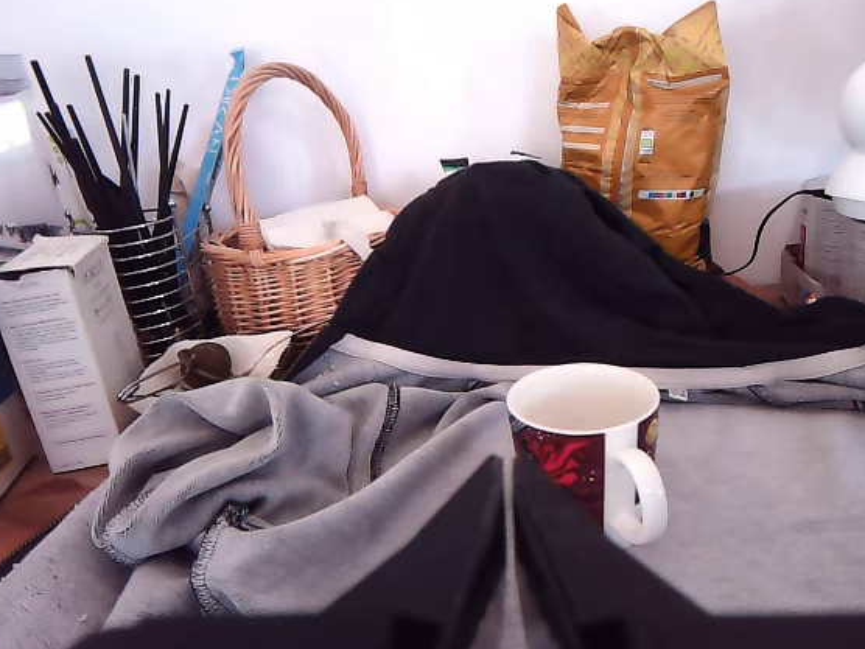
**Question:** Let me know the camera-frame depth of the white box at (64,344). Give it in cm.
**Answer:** Approximately 48.9 cm.

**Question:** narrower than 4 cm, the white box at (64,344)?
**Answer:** no

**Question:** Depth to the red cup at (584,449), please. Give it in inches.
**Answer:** It's 14.2 in away.

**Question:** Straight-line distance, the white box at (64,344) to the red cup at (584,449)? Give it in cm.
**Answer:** My estimate is 36.7 cm.

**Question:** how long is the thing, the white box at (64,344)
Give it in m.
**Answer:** I'd put the white box at (64,344) at 0.177 m.

